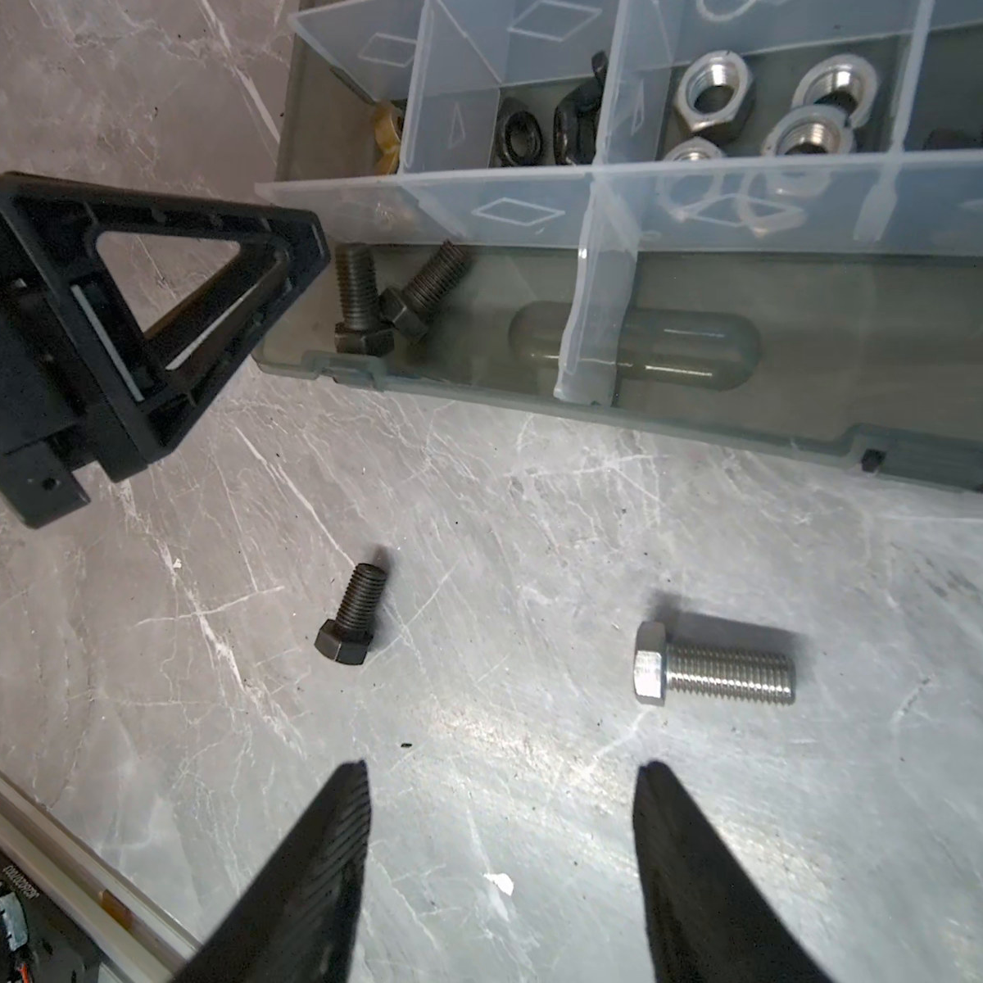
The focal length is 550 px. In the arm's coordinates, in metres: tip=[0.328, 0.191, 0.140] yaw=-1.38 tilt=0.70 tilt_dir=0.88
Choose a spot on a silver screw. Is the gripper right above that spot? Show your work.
Silver screw: at (740, 673)
Spot straight below the gripper: (639, 651)
Error right in the picture ≈ 0.030 m
Error up in the picture ≈ -0.006 m
Picture right, in the arm's axes = (cos(yaw), sin(yaw)) = (cos(-1.38), sin(-1.38)) = (0.190, -0.982)
Picture up, in the arm's axes = (-sin(yaw), cos(yaw)) = (0.982, 0.190)
Move = error right × picture right + error up × picture up = 0.030 × (0.190, -0.982) + (-0.006) × (0.982, 0.190) = (0.000, -0.031) m
Goal = tip + move = (0.328, 0.191) + (0.000, -0.031) = (0.328, 0.160) m
Distance to move = √(0.000² + (-0.031)²) = 0.031 m
Lined up (within 0.02 m)? 0.031 ≥ 0.02, so no
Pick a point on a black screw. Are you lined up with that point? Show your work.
Black screw: at (346, 629)
Spot straight below the gripper: (639, 651)
Error right in the picture ≈ -0.135 m
Error up in the picture ≈ -0.007 m (as if seen from straight overhead; perspective puts the point's pixel above the landing spot)
Picture right, in the arm's axes = (cos(yaw), sin(yaw)) = (cos(-1.38), sin(-1.38)) = (0.190, -0.982)
Picture up, in the arm's axes = (-sin(yaw), cos(yaw)) = (0.982, 0.190)
Move = error right × picture right + error up × picture up = -0.135 × (0.190, -0.982) + (-0.007) × (0.982, 0.190) = (-0.033, 0.131) m
Goal = tip + move = (0.328, 0.191) + (-0.033, 0.131) = (0.295, 0.322) m
Distance to move = √((-0.033)² + 0.131²) = 0.135 m
Lined up (within 0.02 m)? 0.135 ≥ 0.02, so no
